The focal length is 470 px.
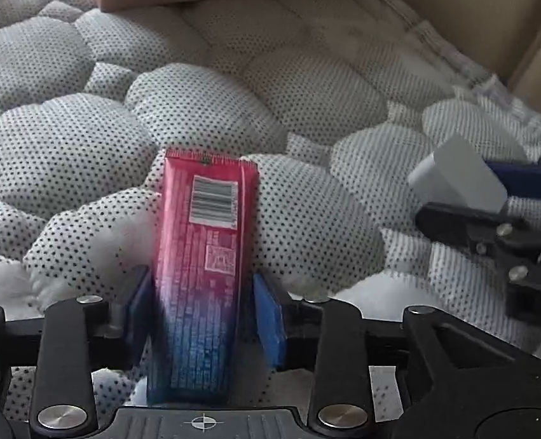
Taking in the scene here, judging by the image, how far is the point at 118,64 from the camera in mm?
224

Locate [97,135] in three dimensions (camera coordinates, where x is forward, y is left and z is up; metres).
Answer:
(0.192, 0.074, 0.036)

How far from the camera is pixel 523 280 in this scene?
149mm

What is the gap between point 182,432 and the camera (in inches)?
2.49

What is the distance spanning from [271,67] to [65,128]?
122mm

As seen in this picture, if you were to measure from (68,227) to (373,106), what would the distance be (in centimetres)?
17.4

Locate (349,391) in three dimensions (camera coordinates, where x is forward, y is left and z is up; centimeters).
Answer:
(7.3, -1.3, -2.8)

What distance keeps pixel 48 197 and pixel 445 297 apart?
0.17m

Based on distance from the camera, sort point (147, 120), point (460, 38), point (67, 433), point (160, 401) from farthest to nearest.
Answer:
point (460, 38)
point (147, 120)
point (160, 401)
point (67, 433)

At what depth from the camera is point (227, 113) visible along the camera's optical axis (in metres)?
0.22

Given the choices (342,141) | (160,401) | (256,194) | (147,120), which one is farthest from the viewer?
(342,141)

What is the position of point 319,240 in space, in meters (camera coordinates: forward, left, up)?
(0.183, -0.019, -0.008)

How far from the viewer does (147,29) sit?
243 mm

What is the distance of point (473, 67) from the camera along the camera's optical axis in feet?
1.03

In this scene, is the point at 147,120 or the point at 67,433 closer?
the point at 67,433

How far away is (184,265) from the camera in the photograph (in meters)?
0.14

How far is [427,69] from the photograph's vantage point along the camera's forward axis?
0.30 m

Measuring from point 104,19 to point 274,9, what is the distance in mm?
113

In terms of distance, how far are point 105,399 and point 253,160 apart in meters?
0.12

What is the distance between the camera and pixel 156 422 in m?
0.06

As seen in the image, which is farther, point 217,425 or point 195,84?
point 195,84

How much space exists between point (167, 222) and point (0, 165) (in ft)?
0.28
